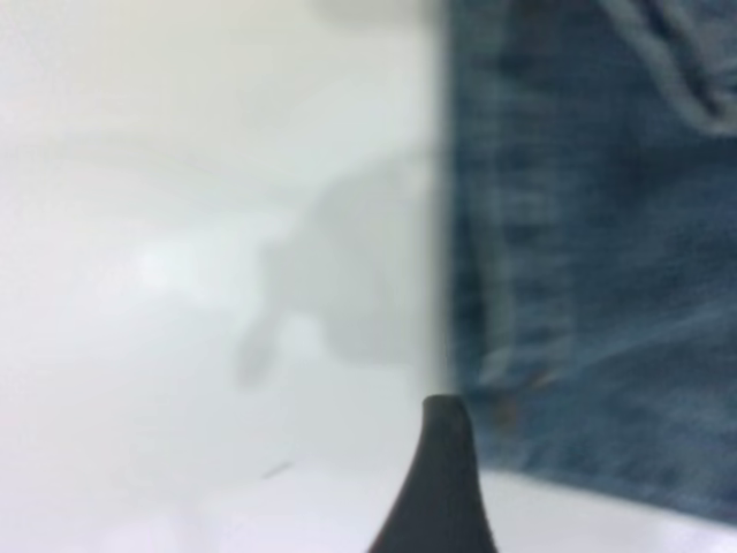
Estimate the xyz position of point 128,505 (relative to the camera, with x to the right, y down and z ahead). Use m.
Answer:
(-0.074, 0.066, 0.213)

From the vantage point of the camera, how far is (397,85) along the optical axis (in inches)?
7.20

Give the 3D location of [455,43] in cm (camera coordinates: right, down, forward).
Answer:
(2.0, -6.1, 18.1)

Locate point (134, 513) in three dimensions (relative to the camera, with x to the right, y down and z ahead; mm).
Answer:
(-72, 69, 213)

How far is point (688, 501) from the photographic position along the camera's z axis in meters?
0.20

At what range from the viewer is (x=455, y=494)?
0.09 metres

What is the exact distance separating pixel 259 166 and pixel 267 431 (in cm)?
7.6

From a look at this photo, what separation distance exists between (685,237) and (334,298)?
0.09m

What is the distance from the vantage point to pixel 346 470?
0.20 meters

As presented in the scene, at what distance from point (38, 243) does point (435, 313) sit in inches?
4.39

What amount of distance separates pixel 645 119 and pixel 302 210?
0.09 m

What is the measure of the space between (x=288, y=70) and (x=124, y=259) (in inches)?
2.72

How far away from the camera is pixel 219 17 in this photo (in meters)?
0.18

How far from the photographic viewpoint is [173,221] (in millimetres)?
194

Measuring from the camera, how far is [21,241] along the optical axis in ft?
0.65

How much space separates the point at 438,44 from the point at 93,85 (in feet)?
0.30

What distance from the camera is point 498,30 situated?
179 millimetres

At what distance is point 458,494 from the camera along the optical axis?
93 millimetres
